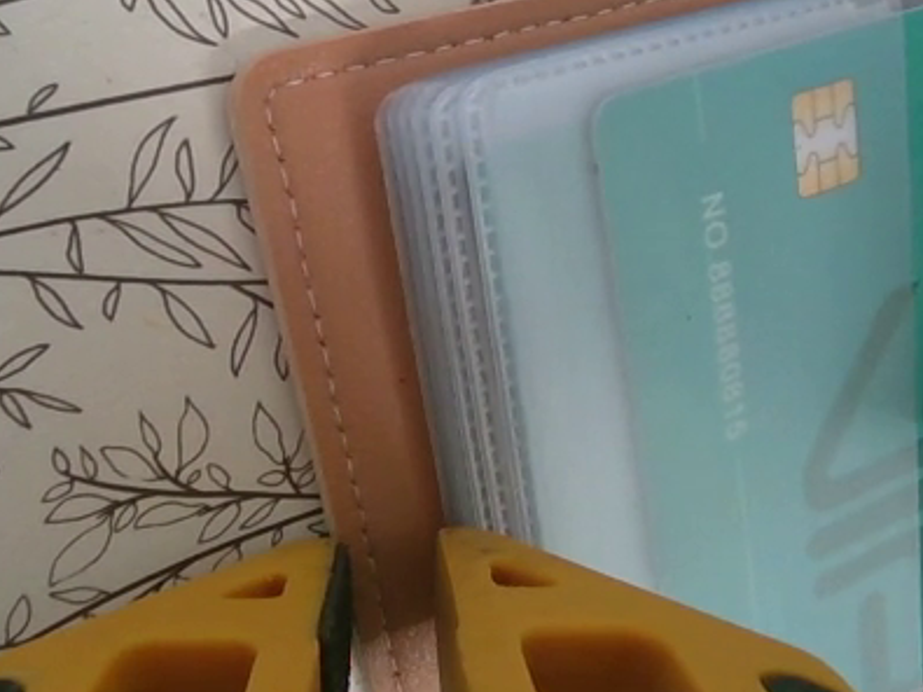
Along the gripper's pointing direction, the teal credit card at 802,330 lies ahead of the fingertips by 15 millimeters.
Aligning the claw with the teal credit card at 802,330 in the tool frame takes 44 millimeters right and 21 millimeters up.
